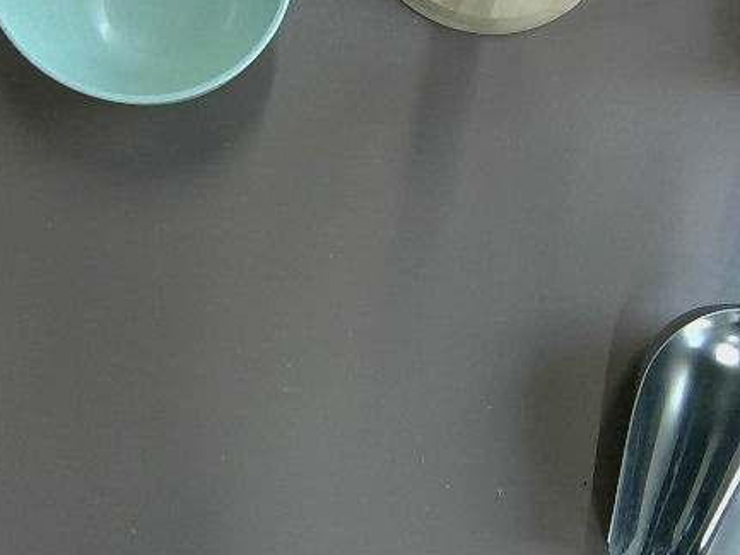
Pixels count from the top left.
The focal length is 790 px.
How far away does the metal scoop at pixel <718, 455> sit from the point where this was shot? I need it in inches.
15.7 inches

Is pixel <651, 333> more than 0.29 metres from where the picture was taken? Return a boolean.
True

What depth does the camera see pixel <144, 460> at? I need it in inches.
15.4 inches

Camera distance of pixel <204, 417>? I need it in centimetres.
39.5 centimetres

